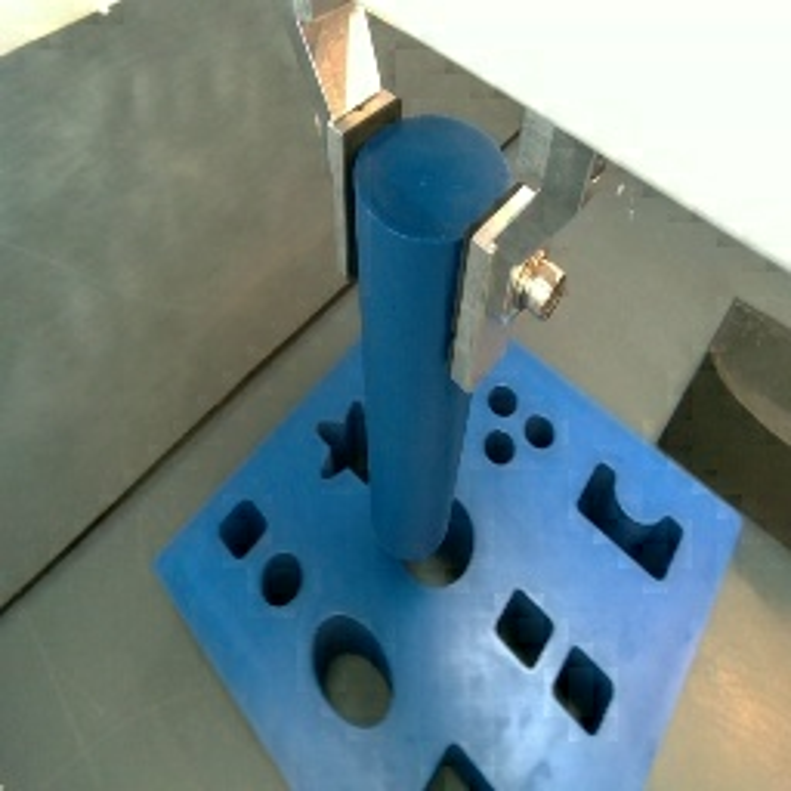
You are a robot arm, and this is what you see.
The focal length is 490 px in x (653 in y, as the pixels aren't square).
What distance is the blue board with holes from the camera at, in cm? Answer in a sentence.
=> It's about 24.5 centimeters away.
